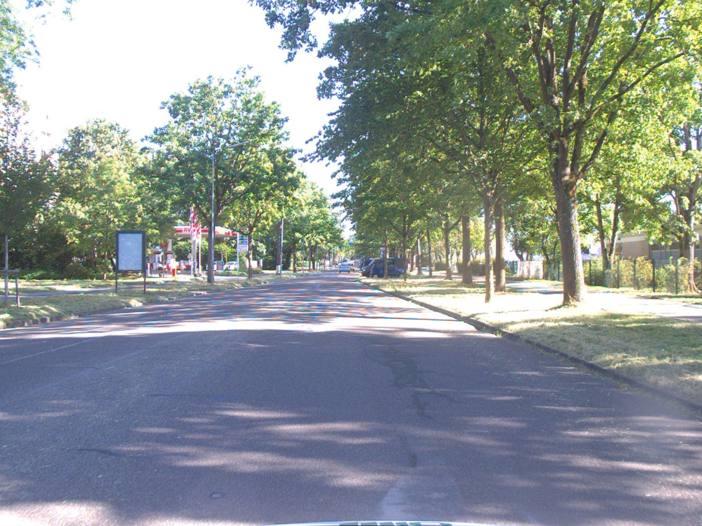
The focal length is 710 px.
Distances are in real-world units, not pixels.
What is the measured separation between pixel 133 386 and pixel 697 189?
31.2 m

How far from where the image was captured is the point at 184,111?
1872 inches

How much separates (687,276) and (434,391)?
27.9 m

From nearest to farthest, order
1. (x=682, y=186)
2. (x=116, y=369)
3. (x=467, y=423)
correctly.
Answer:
1. (x=467, y=423)
2. (x=116, y=369)
3. (x=682, y=186)

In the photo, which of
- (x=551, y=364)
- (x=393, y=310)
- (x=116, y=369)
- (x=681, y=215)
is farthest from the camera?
(x=681, y=215)

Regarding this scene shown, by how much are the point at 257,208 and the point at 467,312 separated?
1418 inches

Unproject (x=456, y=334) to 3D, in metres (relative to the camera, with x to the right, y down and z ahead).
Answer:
(2.36, 1.51, 15.79)

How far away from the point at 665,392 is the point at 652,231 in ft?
101

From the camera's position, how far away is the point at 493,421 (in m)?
6.96

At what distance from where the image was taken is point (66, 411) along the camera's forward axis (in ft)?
23.6

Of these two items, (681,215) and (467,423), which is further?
(681,215)

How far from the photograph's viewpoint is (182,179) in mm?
45499

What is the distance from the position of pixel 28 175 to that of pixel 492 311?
47.9ft

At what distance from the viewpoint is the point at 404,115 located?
23.1 metres

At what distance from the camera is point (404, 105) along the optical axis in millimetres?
22838

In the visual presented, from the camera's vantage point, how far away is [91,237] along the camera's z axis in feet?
200

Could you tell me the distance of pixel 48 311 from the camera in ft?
72.7

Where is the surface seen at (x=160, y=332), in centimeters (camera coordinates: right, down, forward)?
(-420, 146, 1567)

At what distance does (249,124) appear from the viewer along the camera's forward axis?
158 feet

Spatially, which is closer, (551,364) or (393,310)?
(551,364)

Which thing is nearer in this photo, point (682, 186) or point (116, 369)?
point (116, 369)

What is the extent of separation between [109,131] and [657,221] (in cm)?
4589

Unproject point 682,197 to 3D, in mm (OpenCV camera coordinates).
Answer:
(14907, -2818, 31685)
